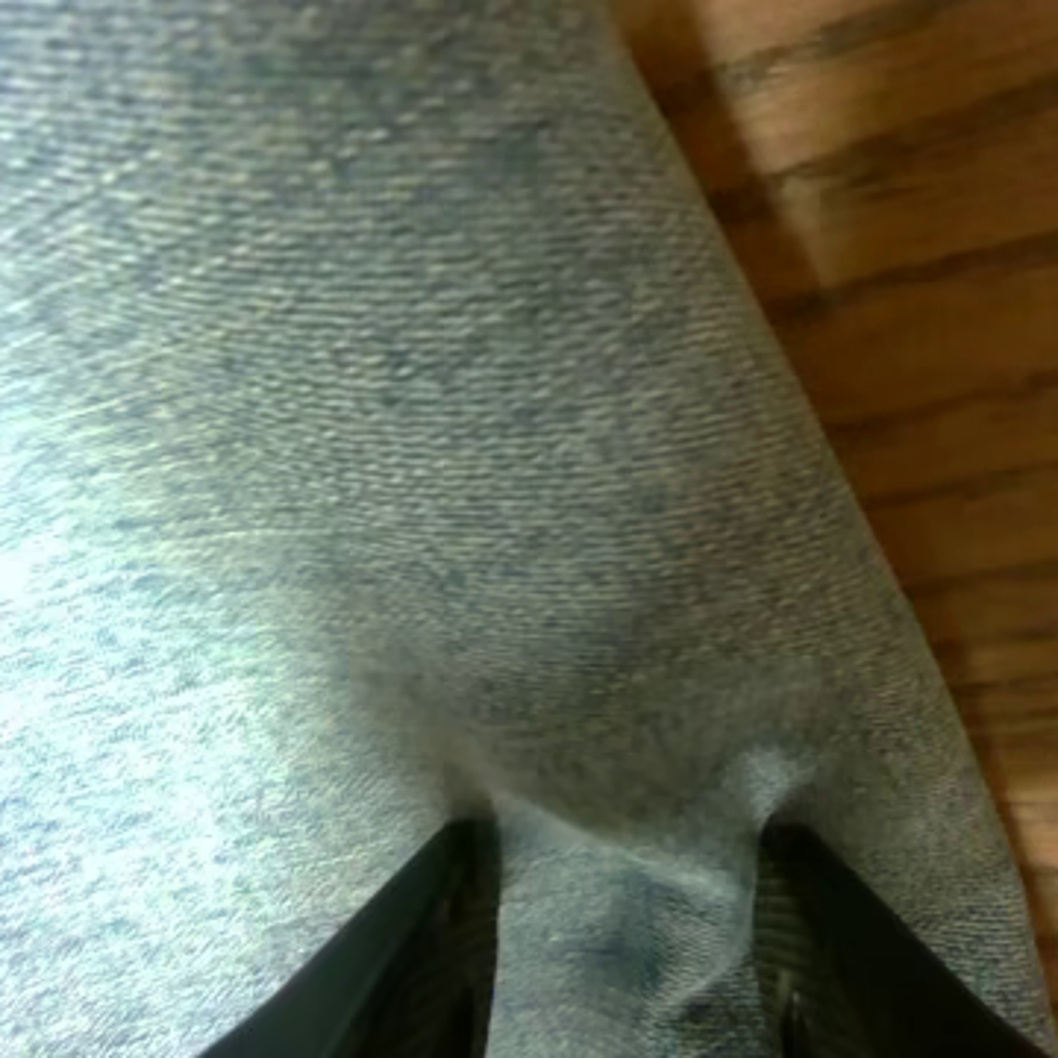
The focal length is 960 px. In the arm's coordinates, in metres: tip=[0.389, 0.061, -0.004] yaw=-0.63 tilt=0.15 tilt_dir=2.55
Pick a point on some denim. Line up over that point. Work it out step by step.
Denim: at (274, 515)
Going straight down, the gripper lands at: (621, 874)
Offset right in the picture: about -0.030 m
Offset up in the picture: about 0.038 m
Picture right, in the arm's axes = (cos(yaw), sin(yaw)) = (cos(-0.63), sin(-0.63)) = (0.808, -0.589)
Picture up, in the arm's axes = (-sin(yaw), cos(yaw)) = (0.589, 0.808)
Move = offset right * picture right + offset up * picture up = -0.030 * (0.808, -0.589) + 0.038 * (0.589, 0.808) = (-0.002, 0.048) m
Target = tip + move = (0.389, 0.061) + (-0.002, 0.048) = (0.387, 0.109) m
Length of the move = sqrt((-0.002)^2 + 0.048^2) = 0.048 m
Lined up already (within 0.02 m)? 0.048 >= 0.02, so no
